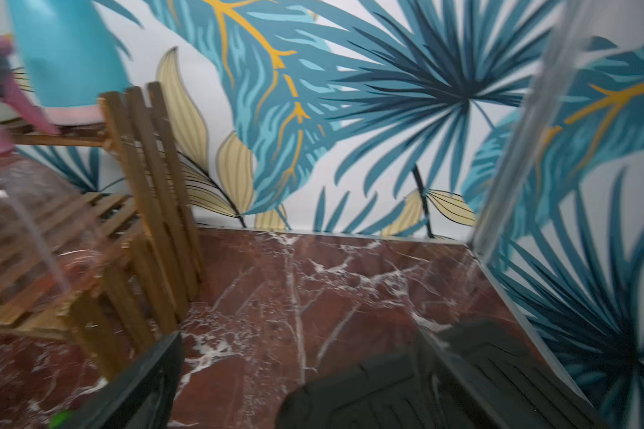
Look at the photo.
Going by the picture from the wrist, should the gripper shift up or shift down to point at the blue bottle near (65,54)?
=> up
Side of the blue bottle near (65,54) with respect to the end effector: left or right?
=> left
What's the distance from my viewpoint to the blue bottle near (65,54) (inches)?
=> roughly 8.6 inches
